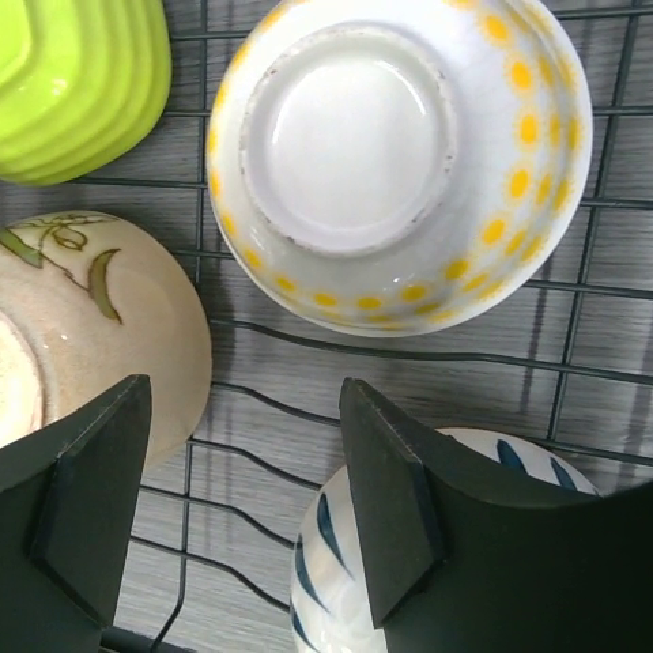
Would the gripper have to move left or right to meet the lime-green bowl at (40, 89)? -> left
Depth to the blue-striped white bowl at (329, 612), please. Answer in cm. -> 14.6 centimetres
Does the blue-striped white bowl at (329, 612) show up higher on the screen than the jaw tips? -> no
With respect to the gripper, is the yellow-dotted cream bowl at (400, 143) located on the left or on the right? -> right
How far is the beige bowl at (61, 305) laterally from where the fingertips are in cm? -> left 5.6 centimetres
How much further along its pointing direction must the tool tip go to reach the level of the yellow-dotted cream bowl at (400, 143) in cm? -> 2.9 centimetres
